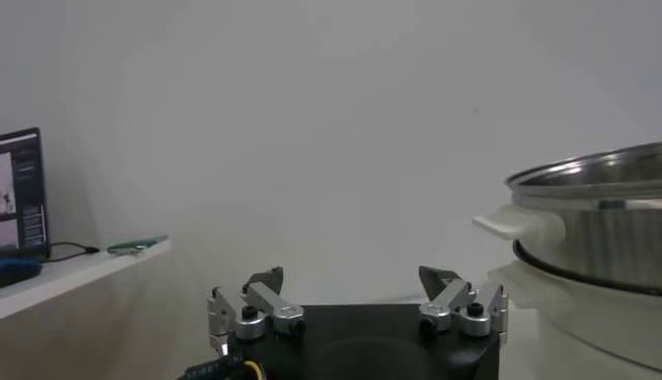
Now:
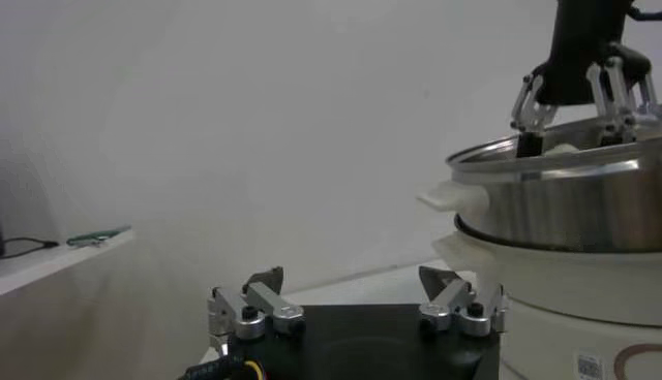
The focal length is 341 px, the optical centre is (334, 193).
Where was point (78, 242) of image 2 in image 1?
[117, 250]
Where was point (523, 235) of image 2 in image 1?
[603, 272]
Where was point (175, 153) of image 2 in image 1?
[213, 164]
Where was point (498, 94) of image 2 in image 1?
[551, 111]
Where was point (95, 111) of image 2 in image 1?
[140, 121]
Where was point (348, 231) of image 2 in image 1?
[384, 251]
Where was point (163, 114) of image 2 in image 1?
[205, 125]
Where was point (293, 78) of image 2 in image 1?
[334, 92]
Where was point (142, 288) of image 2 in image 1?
[174, 298]
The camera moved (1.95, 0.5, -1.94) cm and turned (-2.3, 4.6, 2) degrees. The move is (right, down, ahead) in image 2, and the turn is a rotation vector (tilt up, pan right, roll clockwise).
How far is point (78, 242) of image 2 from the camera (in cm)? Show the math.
Match in image 1: (117, 250)
Lens distortion: small
Without the rotation = (117, 250) rotated by (2.3, -4.6, -2) degrees = (80, 247)
Shift in y = 247 - 242 = 5 px, too small to triangulate
Depth ≈ 49.1 cm
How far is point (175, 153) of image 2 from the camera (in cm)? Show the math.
Match in image 1: (213, 164)
Lens distortion: small
Without the rotation = (213, 164) rotated by (2.3, -4.6, -2) degrees = (179, 154)
Shift in x = 179 - 175 = 4 px, too small to triangulate
Depth ≈ 67.4 cm
